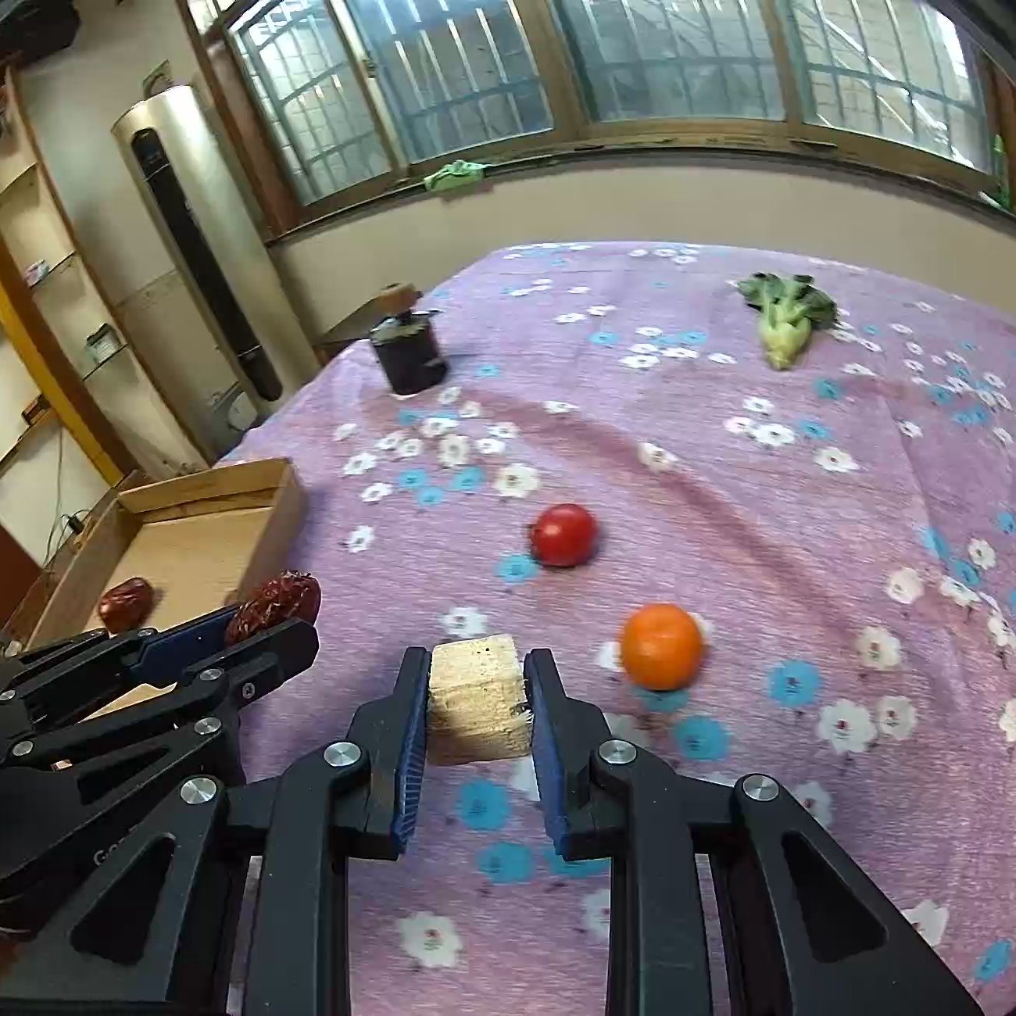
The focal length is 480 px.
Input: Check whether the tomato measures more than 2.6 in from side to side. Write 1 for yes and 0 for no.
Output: 0
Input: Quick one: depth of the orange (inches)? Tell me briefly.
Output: Approximately 6.5 in.
